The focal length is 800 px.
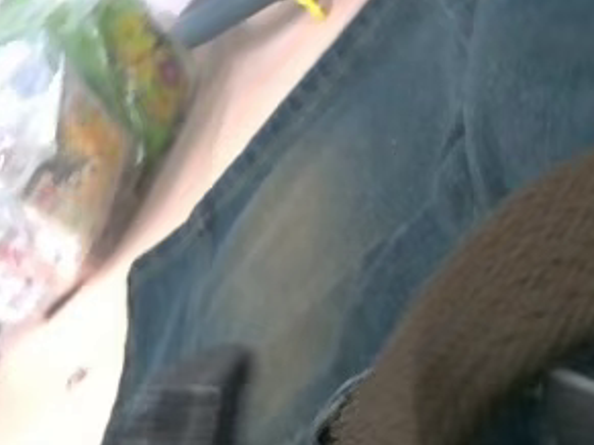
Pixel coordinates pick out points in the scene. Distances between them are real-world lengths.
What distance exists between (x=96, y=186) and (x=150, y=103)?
9.1cm

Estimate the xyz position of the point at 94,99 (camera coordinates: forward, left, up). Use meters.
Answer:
(0.560, 0.136, 0.082)

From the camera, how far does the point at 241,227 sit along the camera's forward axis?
0.392m

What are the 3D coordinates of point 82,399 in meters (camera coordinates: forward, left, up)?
(0.495, 0.131, -0.109)

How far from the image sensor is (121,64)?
1.954 feet

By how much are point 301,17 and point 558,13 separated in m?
0.295

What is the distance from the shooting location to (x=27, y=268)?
62.0cm

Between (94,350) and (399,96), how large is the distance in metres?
0.305

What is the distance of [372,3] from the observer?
375 millimetres

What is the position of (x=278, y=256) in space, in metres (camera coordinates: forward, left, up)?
(0.338, 0.008, -0.015)

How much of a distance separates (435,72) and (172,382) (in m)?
0.228

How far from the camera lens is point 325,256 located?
11.66 inches

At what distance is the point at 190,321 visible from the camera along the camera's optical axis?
386 mm

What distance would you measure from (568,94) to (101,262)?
461 millimetres

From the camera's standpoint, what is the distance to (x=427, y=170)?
26.0 cm

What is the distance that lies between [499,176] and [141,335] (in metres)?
0.271

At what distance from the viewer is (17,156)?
527 mm

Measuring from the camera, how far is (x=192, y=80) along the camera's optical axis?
2.200 ft
